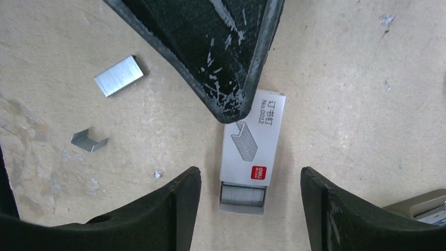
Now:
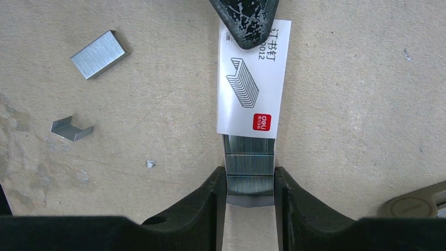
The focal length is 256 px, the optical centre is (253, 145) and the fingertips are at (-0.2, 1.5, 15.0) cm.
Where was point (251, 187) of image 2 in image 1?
[243, 197]
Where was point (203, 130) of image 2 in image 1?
[209, 145]
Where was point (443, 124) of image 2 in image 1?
[418, 145]
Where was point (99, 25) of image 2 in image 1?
[121, 50]
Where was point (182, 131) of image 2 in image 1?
[189, 146]
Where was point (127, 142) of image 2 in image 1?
[137, 154]
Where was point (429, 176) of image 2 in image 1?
[407, 190]
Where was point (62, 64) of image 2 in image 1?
[84, 82]
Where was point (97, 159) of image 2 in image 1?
[108, 169]
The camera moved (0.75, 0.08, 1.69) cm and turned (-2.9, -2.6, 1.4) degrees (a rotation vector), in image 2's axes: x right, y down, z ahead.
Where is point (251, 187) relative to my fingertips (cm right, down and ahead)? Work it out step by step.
Match in image 1: (243, 197)
Lens distortion: small
Corrected for the turn = (243, 197) rotated by (2.9, 2.6, -1.4) degrees = (256, 184)
Disparity in x = 256 − 251 = 5 px, too small to triangulate
Estimated depth ≈ 14.4 cm
Right of the camera = (x − centre x) × depth ÷ focal length = (251 − 253) × 14.4 ÷ 256 = -0.1 cm
Down from the camera = (y − centre y) × depth ÷ focal length = (187 − 145) × 14.4 ÷ 256 = 2.4 cm
Offset = (right, down, depth) − fingertips = (-0.1, 2.4, 14.4) − (-0.2, 1.5, 15.0) = (0.1, 0.9, -0.6) cm
Between the fingers? yes
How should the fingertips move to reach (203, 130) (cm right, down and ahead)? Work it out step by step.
Match in image 1: (209, 145)
Lens distortion: small
Corrected for the turn = (209, 145) rotated by (2.9, 2.6, -1.4) degrees = (221, 133)
Disparity in x = 221 − 203 = 18 px
Pixels from centre = 221 − 253 = -32 px
Depth = (focal length × move right − pixels from centre × move ahead) ÷ disparity = (256 × 0.75 − (-32) × 1.69) ÷ 18 = (192 − (-54.08)) ÷ 18 = 246.08 ÷ 18 = 13.7 cm
Right of the camera = (x − centre x) × depth ÷ focal length = (203 − 253) × 13.7 ÷ 256 = -2.7 cm
Down from the camera = (y − centre y) × depth ÷ focal length = (130 − 145) × 13.7 ÷ 256 = -0.8 cm
Offset = (right, down, depth) − fingertips = (-2.7, -0.8, 13.7) − (-0.2, 1.5, 15.0) = (-2.5, -2.3, -1.3) cm
Between the fingers? no
